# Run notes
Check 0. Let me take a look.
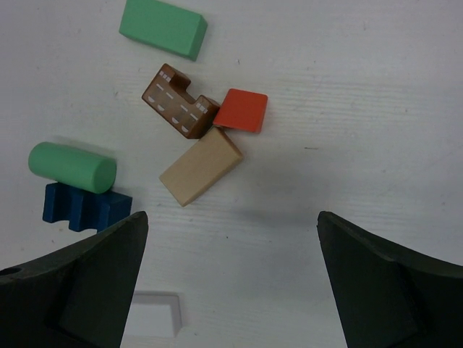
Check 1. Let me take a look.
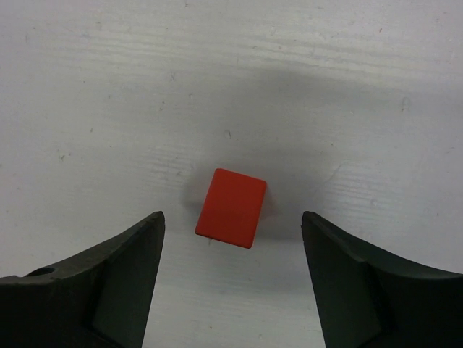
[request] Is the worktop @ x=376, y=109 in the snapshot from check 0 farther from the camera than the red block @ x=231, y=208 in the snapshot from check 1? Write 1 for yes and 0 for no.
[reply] 1
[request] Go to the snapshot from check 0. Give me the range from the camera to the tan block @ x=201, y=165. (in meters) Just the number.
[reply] 0.206
